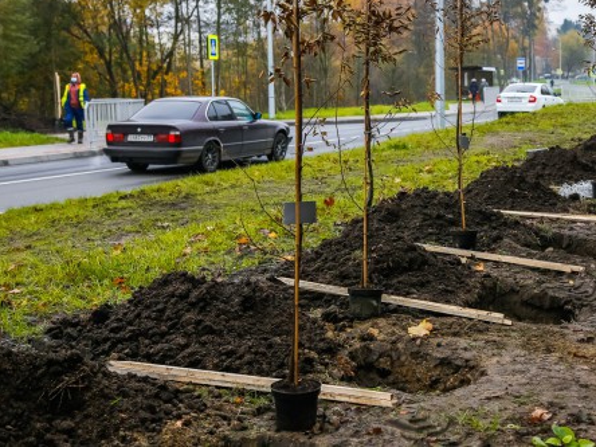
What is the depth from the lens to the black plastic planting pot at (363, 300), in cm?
581.2
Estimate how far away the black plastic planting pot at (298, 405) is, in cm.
395.5
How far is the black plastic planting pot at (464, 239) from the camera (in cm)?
782.8
